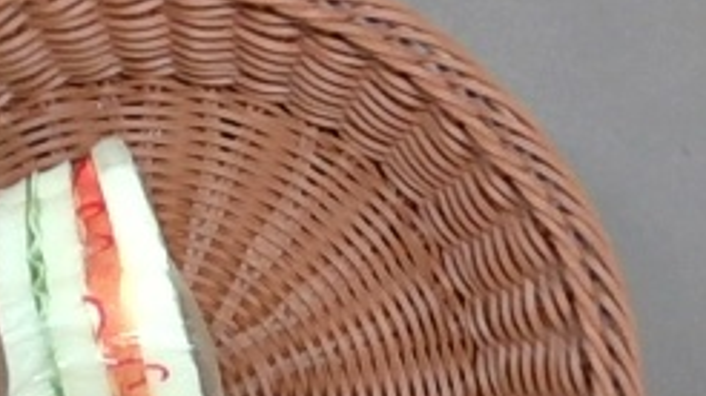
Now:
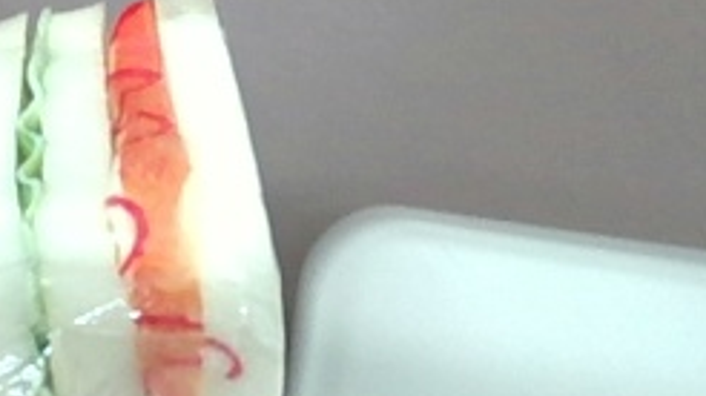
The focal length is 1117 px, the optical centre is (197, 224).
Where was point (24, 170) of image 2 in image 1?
out of view
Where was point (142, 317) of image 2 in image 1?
out of view
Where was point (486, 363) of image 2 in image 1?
out of view
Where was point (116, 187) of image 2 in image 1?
out of view
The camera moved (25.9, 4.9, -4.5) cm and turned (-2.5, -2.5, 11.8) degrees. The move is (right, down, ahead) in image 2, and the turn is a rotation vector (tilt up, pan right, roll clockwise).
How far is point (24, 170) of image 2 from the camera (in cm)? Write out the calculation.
Match in image 1: out of view, so can't triangulate
Estimated depth ≈ 17.6 cm
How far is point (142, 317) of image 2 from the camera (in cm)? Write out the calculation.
Match in image 1: out of view, so can't triangulate
Estimated depth ≈ 16.3 cm
